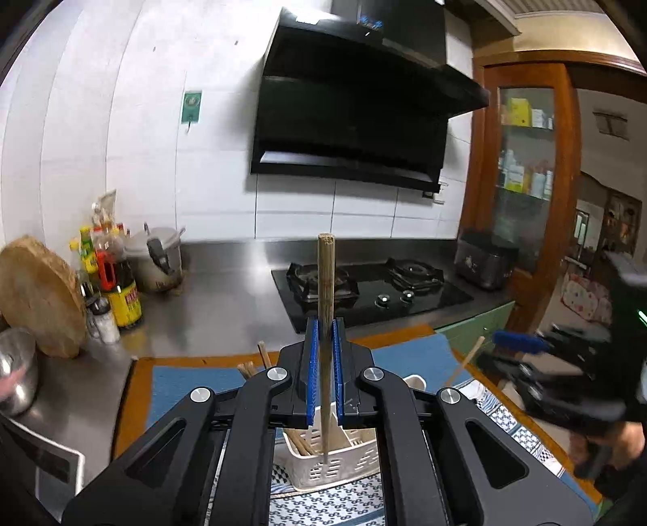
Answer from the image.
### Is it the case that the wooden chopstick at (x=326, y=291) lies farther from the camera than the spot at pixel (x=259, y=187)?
no

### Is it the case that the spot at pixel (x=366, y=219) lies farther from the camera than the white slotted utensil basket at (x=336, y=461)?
yes

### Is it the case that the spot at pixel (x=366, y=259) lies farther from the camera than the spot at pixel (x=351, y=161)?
yes

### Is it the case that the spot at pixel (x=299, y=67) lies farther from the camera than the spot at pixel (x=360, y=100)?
no

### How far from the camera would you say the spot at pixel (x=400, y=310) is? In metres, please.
The camera is 0.799m from the spot at pixel (x=400, y=310).

